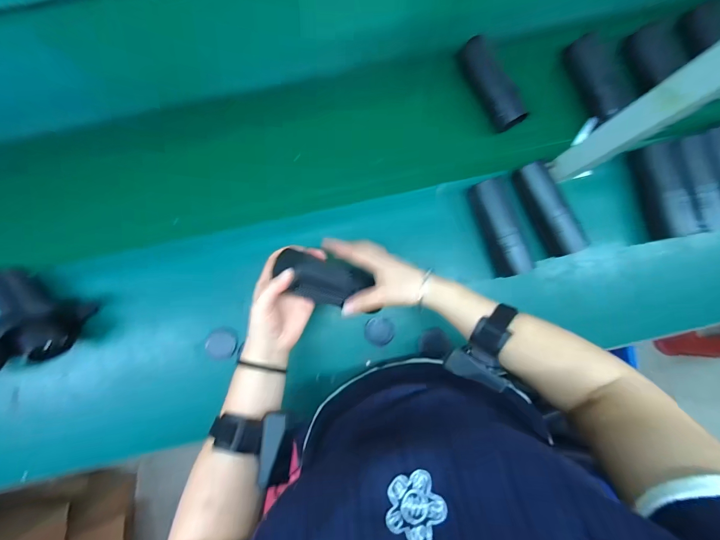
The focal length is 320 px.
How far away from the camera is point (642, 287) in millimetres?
565

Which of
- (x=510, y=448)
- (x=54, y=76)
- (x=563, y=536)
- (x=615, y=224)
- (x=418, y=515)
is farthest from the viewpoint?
(x=54, y=76)

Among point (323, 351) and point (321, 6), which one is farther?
point (321, 6)

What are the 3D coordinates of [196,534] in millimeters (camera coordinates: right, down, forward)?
(-150, 243, 290)

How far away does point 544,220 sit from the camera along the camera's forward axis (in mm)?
522

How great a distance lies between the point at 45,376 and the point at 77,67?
82.1 cm

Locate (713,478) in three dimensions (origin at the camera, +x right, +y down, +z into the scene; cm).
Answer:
(21.5, 12.7, 19.2)

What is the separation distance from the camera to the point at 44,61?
79.9 cm

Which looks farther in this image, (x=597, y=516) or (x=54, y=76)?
(x=54, y=76)

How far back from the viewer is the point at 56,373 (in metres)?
0.527

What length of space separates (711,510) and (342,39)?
1114 millimetres

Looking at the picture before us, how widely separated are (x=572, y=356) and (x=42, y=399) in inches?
30.98

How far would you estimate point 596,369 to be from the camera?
301 millimetres

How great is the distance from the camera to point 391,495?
20.0 cm

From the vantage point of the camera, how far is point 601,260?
57.1 centimetres

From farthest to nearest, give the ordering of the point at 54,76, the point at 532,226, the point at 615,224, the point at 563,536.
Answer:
the point at 54,76 > the point at 615,224 > the point at 532,226 > the point at 563,536

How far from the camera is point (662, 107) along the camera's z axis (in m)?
0.372

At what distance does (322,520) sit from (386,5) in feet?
3.629

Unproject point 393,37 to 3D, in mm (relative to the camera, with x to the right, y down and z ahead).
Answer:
(95, -665, 903)

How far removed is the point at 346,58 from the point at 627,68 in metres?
0.692

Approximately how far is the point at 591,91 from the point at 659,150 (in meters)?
0.159

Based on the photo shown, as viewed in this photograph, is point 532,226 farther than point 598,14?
No

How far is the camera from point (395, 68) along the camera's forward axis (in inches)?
37.12
